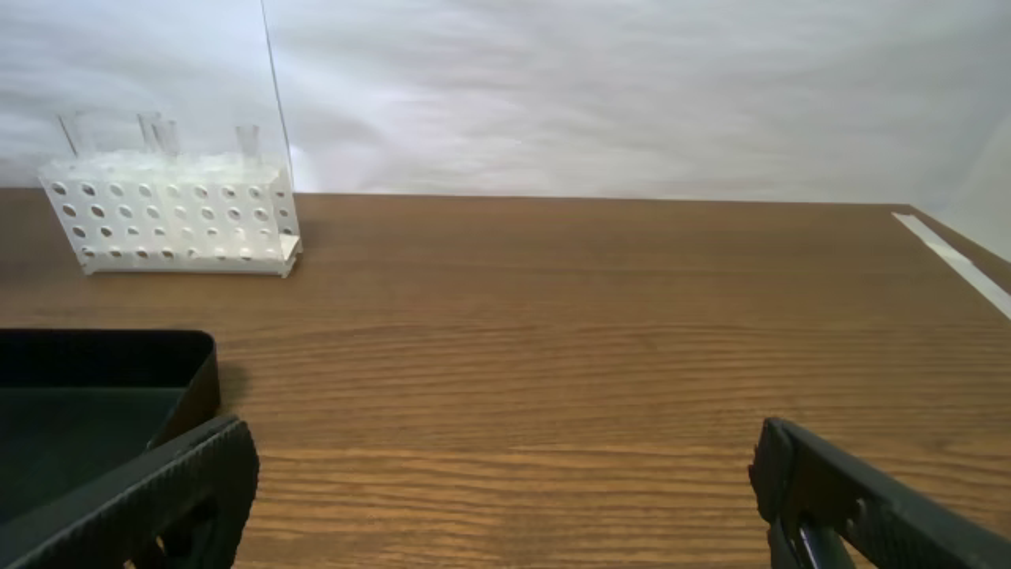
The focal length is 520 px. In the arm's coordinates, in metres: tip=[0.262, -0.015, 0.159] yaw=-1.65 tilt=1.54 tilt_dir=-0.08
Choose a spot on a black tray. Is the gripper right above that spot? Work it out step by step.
Black tray: at (106, 389)
Where the gripper would land: below the picture
Gap right in the picture: about -0.256 m
Gap up in the picture: about 0.180 m
Picture right, in the arm's axes = (cos(yaw), sin(yaw)) = (cos(-1.65), sin(-1.65)) = (-0.079, -0.997)
Picture up, in the arm's axes = (-sin(yaw), cos(yaw)) = (0.997, -0.079)
Move = gap right * picture right + gap up * picture up = -0.256 * (-0.079, -0.997) + 0.180 * (0.997, -0.079) = (0.200, 0.241) m
New position = tip + move = (0.262, -0.015) + (0.200, 0.241) = (0.462, 0.226) m
Length of the move = sqrt(0.200^2 + 0.241^2) = 0.313 m
Lined up (within 0.02 m)? 0.313 >= 0.02, so no
